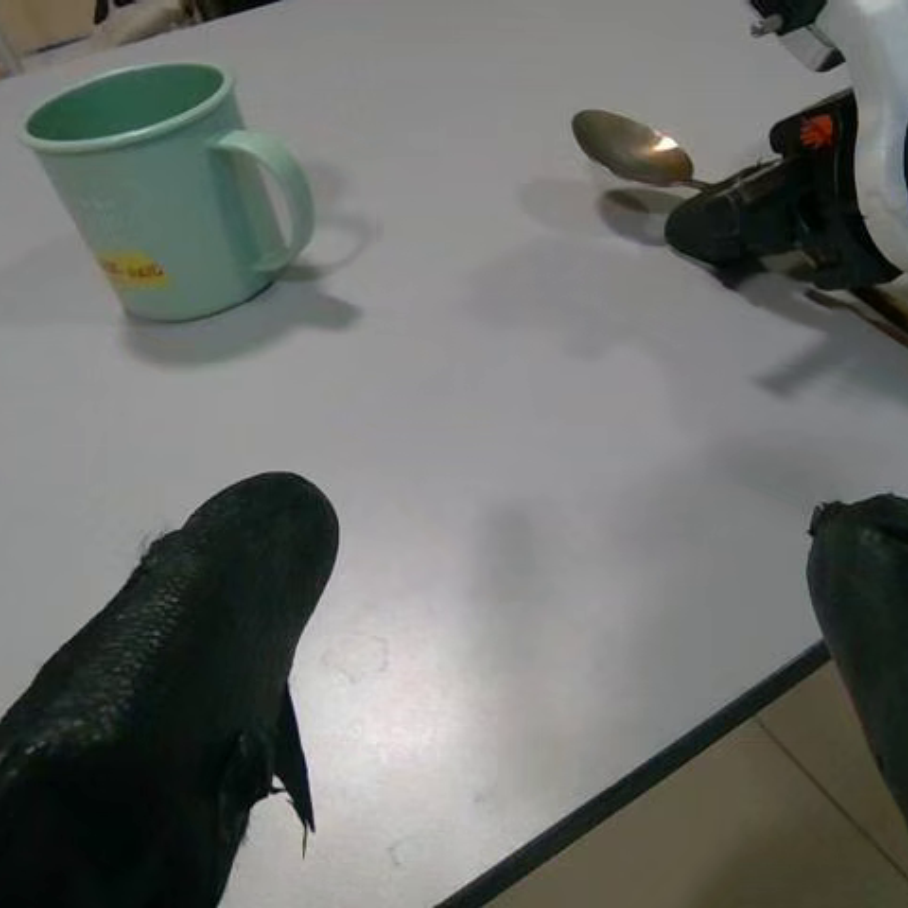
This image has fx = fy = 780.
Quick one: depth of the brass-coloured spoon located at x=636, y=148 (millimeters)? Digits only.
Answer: 335
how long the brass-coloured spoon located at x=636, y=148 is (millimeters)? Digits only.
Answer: 59
